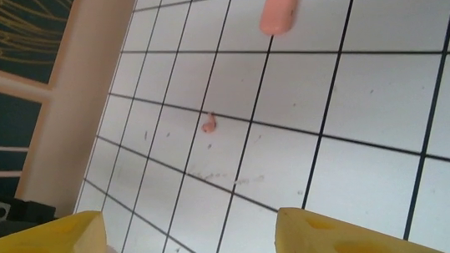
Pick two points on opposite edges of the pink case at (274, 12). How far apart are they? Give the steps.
Physical size ≈ 4.3 cm
Opposite edges: (263, 10), (293, 16)
Size in pixels = sqrt((293 - 263)^2 + (16 - 10)^2) = 31 px
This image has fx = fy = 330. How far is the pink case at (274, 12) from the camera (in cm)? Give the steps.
Depth = focal length * physical size / size in pixels = 330 * 4.3 / 31 = 45.8 cm
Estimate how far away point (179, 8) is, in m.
0.64
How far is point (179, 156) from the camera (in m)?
0.54
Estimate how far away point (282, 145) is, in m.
0.41
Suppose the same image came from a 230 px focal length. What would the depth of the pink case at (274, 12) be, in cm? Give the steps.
Depth = focal length * physical size / size in pixels = 230 * 4.3 / 31 = 31.9 cm
